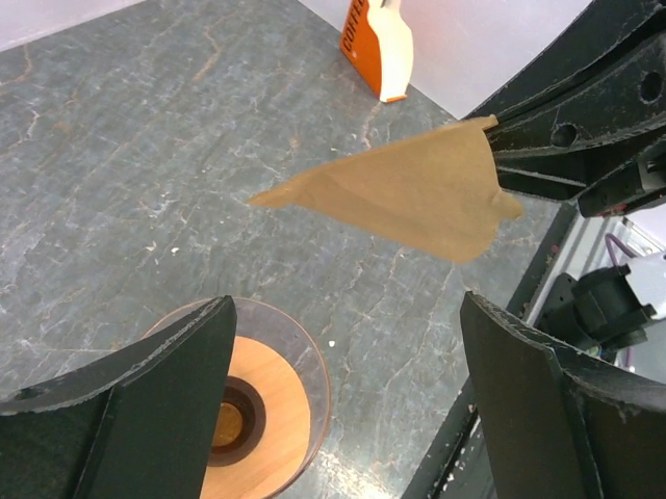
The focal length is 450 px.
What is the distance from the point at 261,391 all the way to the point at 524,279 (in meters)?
0.45

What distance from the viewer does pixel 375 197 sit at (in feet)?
0.57

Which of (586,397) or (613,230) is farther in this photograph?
(613,230)

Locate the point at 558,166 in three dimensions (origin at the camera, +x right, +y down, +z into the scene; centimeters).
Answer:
(9.2, -3.4, 17.9)

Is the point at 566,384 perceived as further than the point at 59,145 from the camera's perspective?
No

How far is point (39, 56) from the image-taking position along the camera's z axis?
592mm

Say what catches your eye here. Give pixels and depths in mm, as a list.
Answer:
- coffee filter (415,191): 171 mm

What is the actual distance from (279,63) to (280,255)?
0.34 metres

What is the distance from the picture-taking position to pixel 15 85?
0.56 meters

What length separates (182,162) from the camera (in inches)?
22.42

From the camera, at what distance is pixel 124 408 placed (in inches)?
3.05

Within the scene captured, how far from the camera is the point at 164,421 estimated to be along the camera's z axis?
94 mm

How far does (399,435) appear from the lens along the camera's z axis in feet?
1.55

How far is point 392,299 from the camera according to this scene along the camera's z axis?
0.55 m

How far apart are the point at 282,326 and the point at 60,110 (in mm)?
382

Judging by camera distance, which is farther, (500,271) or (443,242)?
(500,271)

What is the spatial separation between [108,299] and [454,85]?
636mm

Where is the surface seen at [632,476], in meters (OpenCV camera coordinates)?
(0.040, 0.031, 0.058)
